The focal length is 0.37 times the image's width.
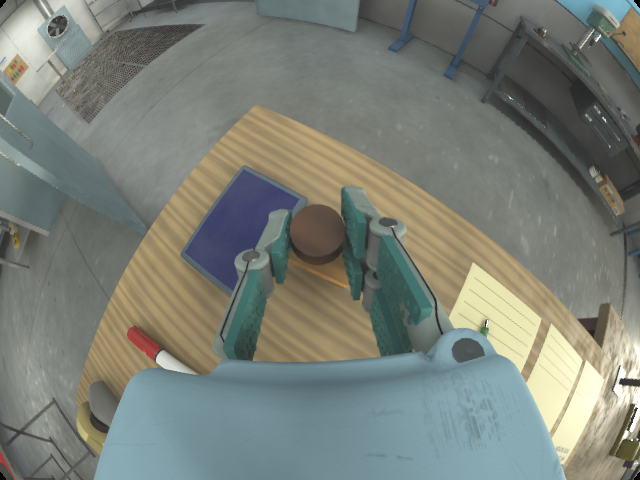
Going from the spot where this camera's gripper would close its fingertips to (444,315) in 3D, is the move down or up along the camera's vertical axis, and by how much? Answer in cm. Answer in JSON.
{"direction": "down", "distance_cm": 2.2}

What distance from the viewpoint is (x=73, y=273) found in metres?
1.144

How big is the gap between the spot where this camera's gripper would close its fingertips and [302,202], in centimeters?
10.6

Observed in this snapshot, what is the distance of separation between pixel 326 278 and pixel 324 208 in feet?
0.211

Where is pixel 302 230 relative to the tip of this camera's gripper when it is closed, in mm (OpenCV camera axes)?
(-7, -2, -11)

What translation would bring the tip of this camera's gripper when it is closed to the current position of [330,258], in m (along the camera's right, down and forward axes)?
(0.007, 0.012, -0.006)

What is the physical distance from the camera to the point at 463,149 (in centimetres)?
140.6

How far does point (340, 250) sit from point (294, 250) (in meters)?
0.025

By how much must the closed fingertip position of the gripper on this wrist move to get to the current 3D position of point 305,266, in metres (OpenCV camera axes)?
(-0.009, 0.021, 0.041)

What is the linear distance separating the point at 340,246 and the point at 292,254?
0.198ft

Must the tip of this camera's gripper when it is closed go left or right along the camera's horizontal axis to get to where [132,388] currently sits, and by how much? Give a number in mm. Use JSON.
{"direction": "left", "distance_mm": 34}

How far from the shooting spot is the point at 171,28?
2.092 meters

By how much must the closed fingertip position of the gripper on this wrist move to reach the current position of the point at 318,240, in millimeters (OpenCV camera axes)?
(1, 3, -12)

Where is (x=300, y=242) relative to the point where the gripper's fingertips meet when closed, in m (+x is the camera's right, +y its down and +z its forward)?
(-0.008, 0.004, -0.012)

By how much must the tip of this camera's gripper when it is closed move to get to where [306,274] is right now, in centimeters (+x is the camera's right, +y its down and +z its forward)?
(-1.1, 3.5, 9.3)

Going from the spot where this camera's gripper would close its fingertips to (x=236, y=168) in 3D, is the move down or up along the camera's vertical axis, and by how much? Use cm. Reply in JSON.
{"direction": "up", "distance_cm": 8.0}

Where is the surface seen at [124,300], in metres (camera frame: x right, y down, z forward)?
(-0.234, 0.072, 0.211)

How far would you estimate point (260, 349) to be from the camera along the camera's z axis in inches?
8.03

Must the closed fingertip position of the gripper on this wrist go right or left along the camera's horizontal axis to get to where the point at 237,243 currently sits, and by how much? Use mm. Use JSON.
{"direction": "left", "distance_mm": 77}

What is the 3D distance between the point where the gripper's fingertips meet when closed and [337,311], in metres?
0.110
